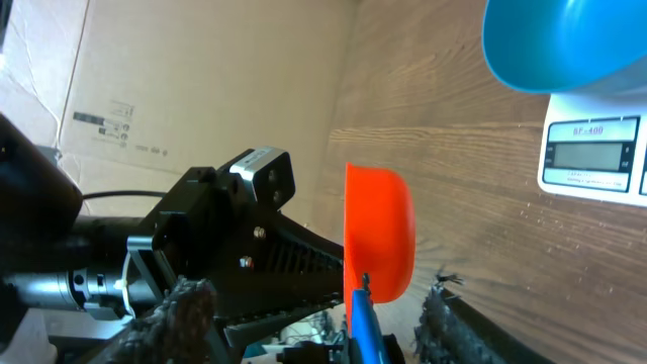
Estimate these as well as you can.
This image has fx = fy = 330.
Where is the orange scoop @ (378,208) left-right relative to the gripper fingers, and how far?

right by 22 mm

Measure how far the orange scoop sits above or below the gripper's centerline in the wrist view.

up by 8 mm

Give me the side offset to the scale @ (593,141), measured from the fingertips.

right by 217 mm

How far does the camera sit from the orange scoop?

129 mm

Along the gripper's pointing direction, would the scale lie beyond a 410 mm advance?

no

